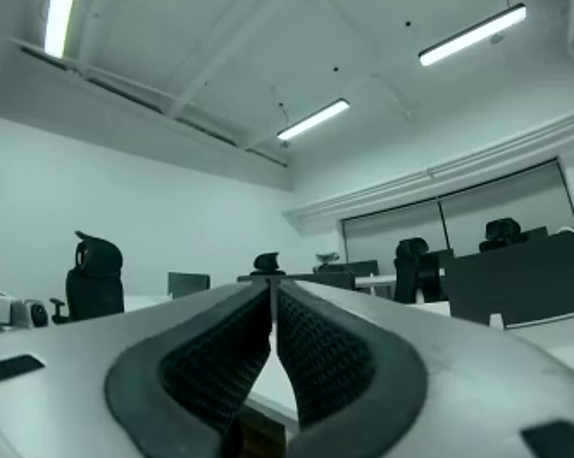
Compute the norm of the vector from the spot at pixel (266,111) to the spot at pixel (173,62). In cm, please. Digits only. 155.8
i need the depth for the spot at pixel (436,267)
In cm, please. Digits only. 268.7
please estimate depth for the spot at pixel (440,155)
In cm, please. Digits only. 320.8
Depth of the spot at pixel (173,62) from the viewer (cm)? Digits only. 255.7
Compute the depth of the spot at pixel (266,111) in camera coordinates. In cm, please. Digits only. 363.1
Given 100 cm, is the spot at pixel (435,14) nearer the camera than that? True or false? False.
